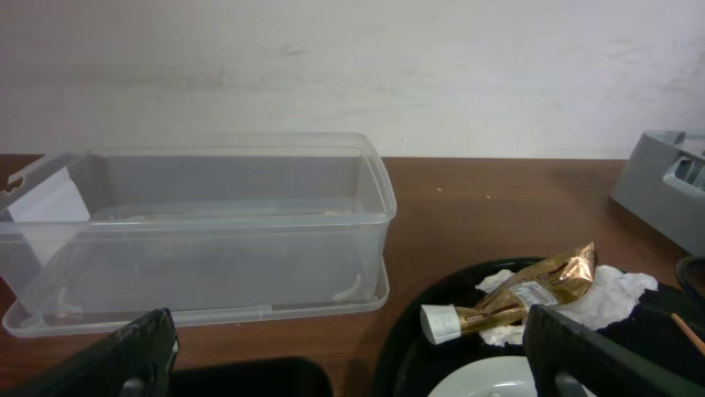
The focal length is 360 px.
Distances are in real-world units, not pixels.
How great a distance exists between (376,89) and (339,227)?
0.373 meters

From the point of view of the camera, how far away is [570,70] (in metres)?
0.589

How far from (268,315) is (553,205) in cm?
42.9

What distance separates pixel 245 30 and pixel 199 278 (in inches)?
15.43

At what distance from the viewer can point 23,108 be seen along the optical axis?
555 millimetres

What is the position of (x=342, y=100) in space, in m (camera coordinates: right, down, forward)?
(-0.017, -0.161, 0.586)

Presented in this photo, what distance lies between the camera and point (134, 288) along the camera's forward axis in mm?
292

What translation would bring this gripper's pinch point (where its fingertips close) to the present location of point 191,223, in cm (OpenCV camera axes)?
(-11.5, -1.7, 16.1)

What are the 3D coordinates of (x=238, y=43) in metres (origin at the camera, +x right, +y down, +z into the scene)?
(-0.171, -0.233, 0.533)

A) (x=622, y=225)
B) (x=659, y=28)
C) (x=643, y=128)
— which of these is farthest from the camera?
(x=643, y=128)

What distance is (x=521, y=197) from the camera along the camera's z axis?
53.1 centimetres

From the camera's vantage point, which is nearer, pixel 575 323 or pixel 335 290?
pixel 575 323

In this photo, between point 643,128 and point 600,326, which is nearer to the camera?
point 600,326

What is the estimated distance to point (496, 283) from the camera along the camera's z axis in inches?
12.89

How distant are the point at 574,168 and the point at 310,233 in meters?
0.574

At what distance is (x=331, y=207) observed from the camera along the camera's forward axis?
18.43 inches

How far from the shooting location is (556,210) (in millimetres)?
504

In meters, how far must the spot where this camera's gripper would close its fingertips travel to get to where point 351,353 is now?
0.209

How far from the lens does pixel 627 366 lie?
62 millimetres

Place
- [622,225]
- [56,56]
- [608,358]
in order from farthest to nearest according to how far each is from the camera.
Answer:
[56,56], [622,225], [608,358]

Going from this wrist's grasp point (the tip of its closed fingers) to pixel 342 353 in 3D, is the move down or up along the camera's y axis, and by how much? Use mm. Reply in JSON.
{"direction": "down", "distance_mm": 89}

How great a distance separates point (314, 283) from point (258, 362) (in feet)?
0.259

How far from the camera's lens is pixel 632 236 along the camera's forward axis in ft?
1.492

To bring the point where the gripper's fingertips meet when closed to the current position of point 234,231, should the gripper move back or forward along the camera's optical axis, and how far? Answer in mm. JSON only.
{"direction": "forward", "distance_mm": 169}

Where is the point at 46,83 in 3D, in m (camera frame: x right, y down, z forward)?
(-0.466, -0.177, 0.539)

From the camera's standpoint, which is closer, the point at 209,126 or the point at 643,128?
the point at 209,126

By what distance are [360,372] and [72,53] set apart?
60.0 centimetres
